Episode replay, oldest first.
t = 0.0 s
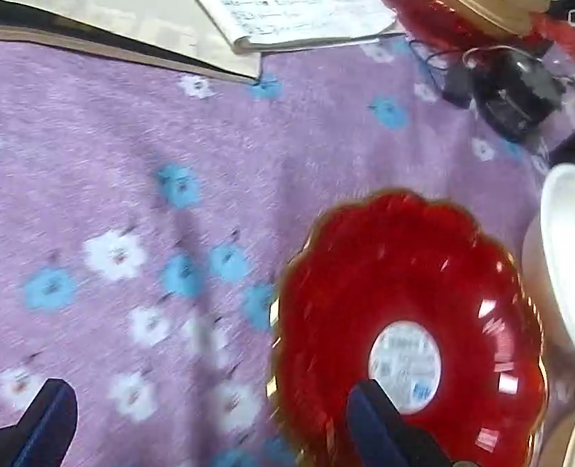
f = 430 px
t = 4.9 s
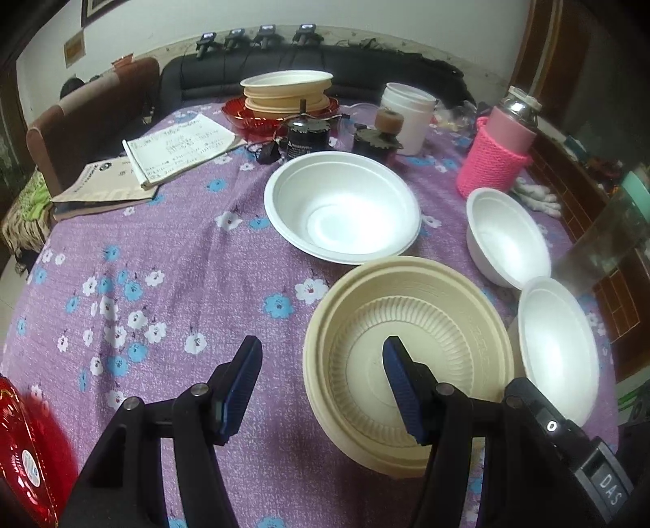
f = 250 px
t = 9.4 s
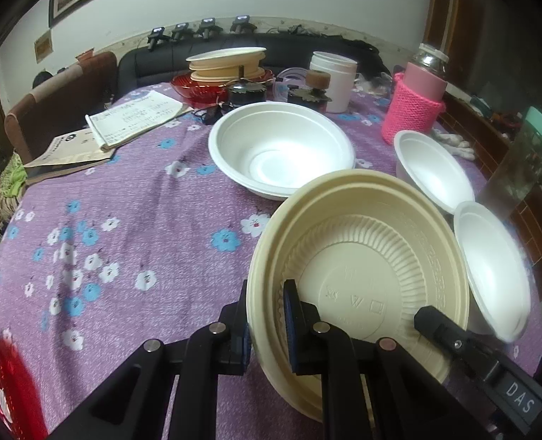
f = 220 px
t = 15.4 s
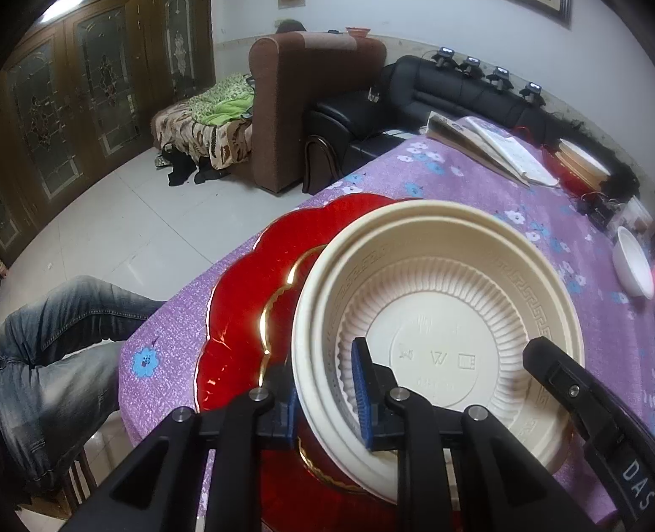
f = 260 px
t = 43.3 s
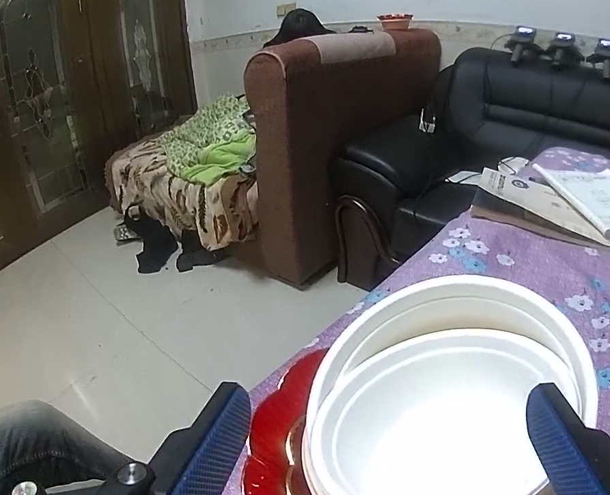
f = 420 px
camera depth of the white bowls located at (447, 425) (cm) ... 18.7
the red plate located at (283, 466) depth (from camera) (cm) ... 21.2
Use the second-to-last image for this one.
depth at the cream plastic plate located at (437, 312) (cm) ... 13.8
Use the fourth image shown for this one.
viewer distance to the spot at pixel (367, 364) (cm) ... 9.2
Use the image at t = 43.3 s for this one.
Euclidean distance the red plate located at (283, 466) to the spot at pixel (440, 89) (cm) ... 171.6
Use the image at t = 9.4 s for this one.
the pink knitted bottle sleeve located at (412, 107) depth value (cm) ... 23.6
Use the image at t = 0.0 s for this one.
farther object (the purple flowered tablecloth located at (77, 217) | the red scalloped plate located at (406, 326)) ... red scalloped plate
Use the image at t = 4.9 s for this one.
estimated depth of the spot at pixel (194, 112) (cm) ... 42.1
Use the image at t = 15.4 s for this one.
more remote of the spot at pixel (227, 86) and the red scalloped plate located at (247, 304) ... spot at pixel (227, 86)
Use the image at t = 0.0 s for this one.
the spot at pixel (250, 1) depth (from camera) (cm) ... 27.1
